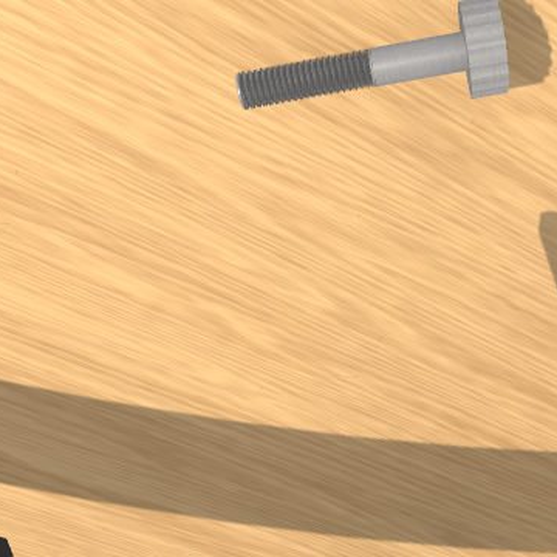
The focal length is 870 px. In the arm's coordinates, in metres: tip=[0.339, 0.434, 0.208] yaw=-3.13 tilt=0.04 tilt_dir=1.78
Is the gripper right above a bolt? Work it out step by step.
Bolt: at (395, 64)
Where the gripper would land: (351, 68)
Error right in the picture ≈ 0.013 m
Error up in the picture ≈ 0.002 m
Picture right, in the arm's axes = (cos(yaw), sin(yaw)) = (cos(-3.13), sin(-3.13)) = (-1.000, -0.012)
Picture up, in the arm's axes = (-sin(yaw), cos(yaw)) = (0.012, -1.000)
Move = error right × picture right + error up × picture up = 0.013 × (-1.000, -0.012) + 0.002 × (0.012, -1.000) = (-0.013, -0.002) m
Target = tip + move = (0.339, 0.434) + (-0.013, -0.002) = (0.326, 0.432) m
Length of the move = √((-0.013)² + (-0.002)²) = 0.013 m
Lined up (within 0.02 m)? 0.013 < 0.02, so yes
